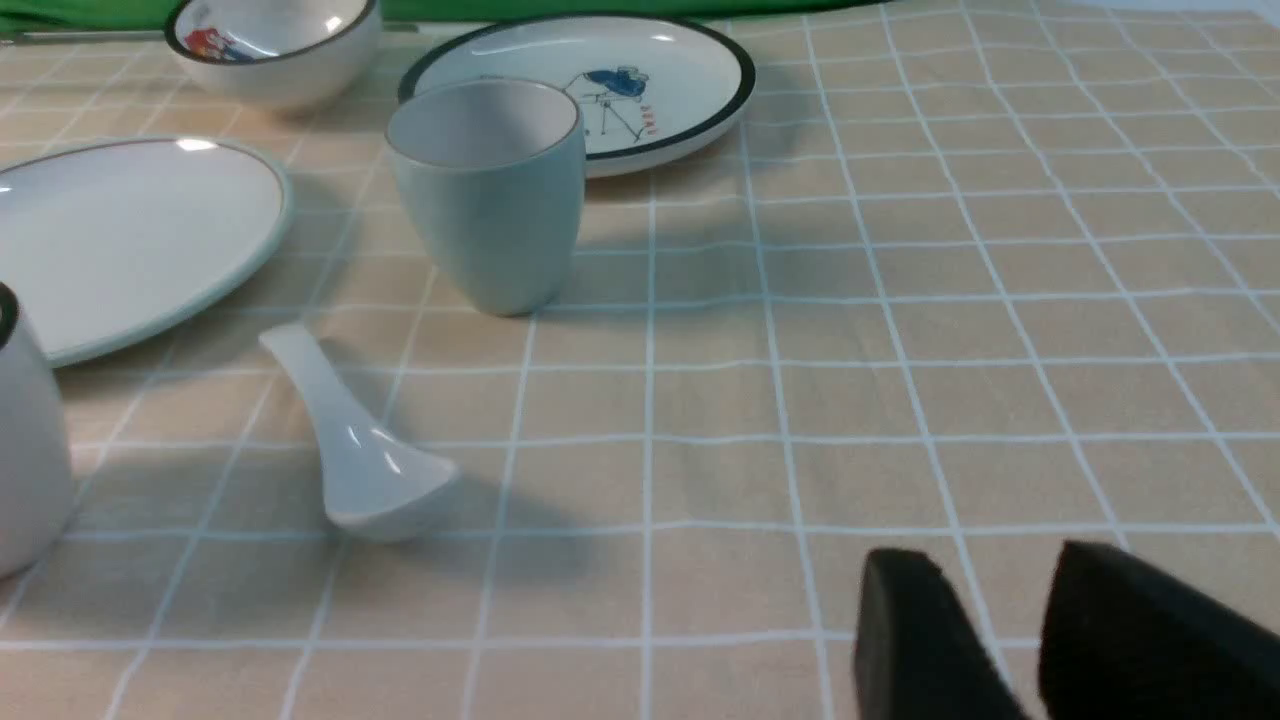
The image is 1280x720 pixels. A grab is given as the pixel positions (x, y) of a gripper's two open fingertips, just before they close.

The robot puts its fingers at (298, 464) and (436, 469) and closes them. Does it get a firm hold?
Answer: No

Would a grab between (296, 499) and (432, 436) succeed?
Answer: Yes

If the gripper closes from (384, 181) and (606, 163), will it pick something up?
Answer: Yes

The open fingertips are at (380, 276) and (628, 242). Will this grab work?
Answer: No

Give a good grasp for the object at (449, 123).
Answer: [[379, 206], [608, 175]]

